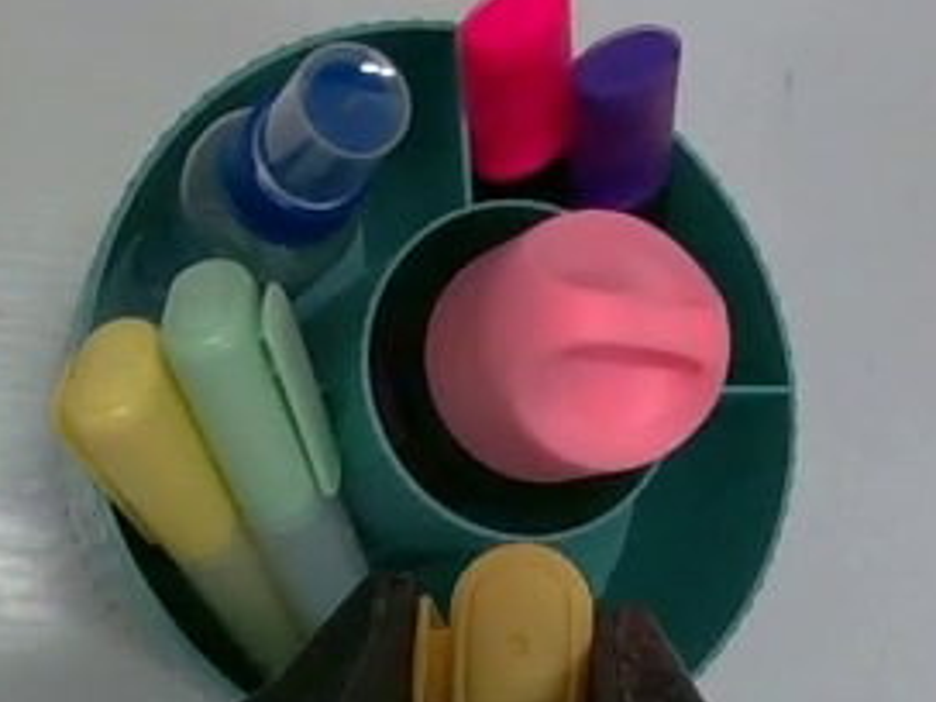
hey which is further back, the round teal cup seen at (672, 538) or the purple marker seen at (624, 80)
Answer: The round teal cup
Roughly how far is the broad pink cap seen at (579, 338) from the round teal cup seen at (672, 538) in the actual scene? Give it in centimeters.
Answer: Approximately 12.2 centimetres
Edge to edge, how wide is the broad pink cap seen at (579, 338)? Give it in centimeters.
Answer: Approximately 5.0 centimetres
